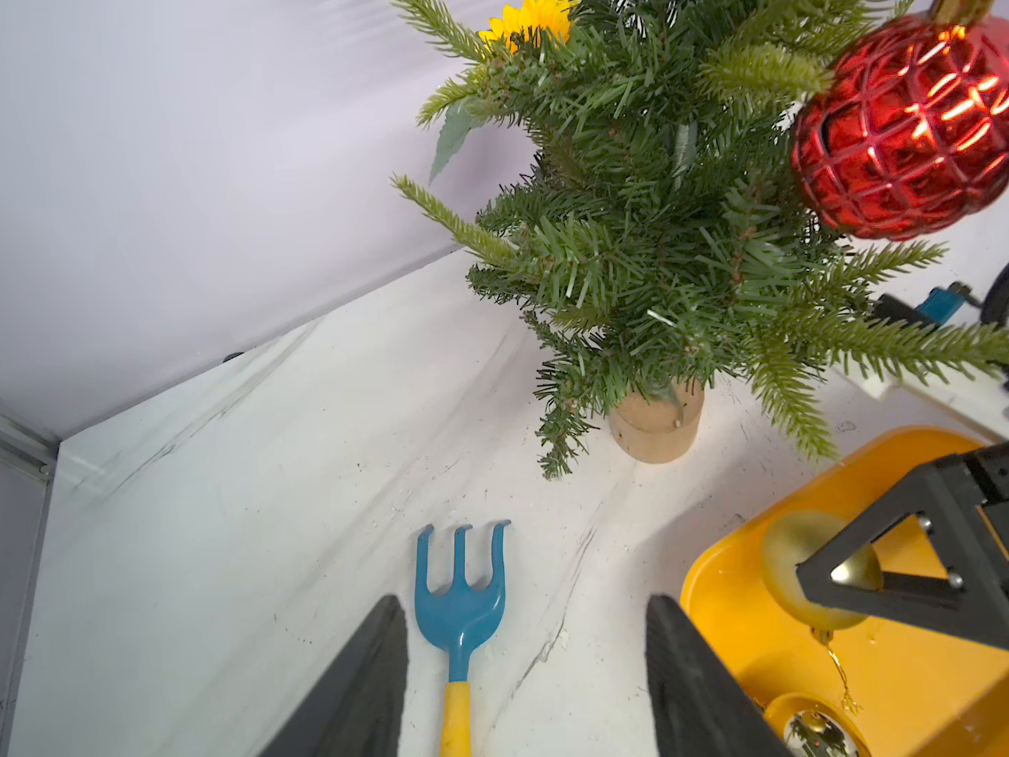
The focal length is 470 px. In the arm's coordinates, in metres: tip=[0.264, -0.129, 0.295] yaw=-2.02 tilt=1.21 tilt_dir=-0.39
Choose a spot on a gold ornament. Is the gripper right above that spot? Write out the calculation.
Gold ornament: at (790, 559)
Going straight down, the gripper lands at: (602, 749)
Gap right in the picture ≈ 0.114 m
Gap up in the picture ≈ 0.067 m
Picture right, in the arm's axes = (cos(yaw), sin(yaw)) = (cos(-2.02), sin(-2.02)) = (-0.434, -0.901)
Picture up, in the arm's axes = (-sin(yaw), cos(yaw)) = (0.901, -0.434)
Move = gap right * picture right + gap up * picture up = 0.114 * (-0.434, -0.901) + 0.067 * (0.901, -0.434) = (0.011, -0.132) m
Target = tip + move = (0.264, -0.129) + (0.011, -0.132) = (0.275, -0.261) m
Distance to move = sqrt(0.011^2 + (-0.132)^2) = 0.132 m
Lined up (within 0.02 m)? 0.132 >= 0.02, so no
